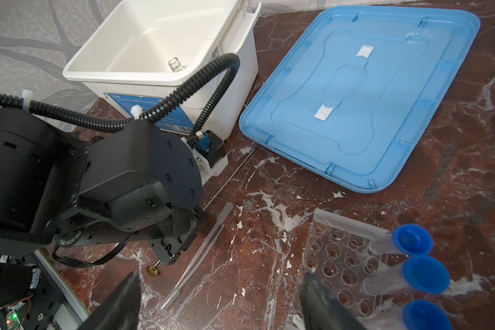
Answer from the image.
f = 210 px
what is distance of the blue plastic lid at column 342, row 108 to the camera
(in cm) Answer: 34.4 cm
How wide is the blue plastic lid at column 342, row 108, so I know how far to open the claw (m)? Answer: 0.263 m
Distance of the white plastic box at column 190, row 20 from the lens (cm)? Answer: 44.5 cm
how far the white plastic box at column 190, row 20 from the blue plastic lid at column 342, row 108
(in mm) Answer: 338 mm
